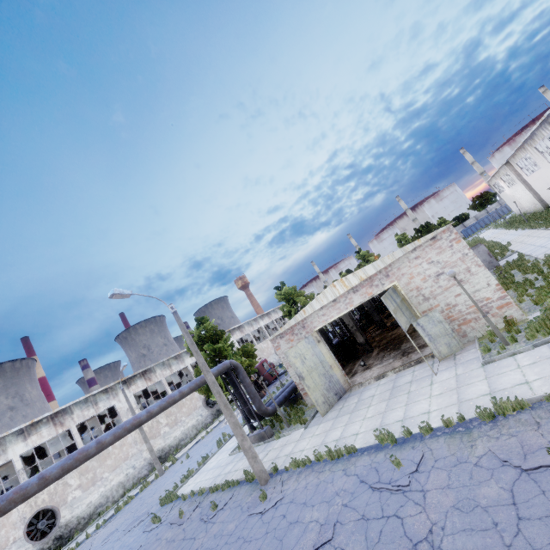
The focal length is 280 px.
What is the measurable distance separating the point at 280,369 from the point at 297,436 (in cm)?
3218

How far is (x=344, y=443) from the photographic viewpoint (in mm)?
10094

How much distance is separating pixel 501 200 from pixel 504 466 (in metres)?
84.4

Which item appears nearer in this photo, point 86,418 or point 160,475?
point 160,475

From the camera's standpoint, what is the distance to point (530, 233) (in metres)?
27.8

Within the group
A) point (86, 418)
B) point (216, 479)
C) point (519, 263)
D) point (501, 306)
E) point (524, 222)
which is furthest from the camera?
point (524, 222)

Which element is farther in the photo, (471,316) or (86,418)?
(86,418)

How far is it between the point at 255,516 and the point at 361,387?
838 cm

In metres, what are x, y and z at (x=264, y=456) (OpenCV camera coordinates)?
(-0.57, 9.57, 14.48)

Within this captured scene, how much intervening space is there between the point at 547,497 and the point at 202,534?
11.7 metres

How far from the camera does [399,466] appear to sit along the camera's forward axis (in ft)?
25.7

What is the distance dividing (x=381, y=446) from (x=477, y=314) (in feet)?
25.1

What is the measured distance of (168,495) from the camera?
16.8 metres

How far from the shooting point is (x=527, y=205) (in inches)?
1594

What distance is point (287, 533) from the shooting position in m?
8.09

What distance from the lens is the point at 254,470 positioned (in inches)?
463

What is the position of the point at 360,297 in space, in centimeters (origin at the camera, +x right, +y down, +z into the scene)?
(474, 126, 1526)

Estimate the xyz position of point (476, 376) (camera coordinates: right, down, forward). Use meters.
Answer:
(7.21, 3.64, 9.84)

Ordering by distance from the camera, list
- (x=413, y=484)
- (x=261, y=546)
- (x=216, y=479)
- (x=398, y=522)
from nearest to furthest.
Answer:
(x=398, y=522)
(x=413, y=484)
(x=261, y=546)
(x=216, y=479)

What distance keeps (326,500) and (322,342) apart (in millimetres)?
8942

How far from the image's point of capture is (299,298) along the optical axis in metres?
31.8

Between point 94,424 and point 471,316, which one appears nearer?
point 471,316

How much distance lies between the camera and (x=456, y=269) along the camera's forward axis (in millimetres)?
12742
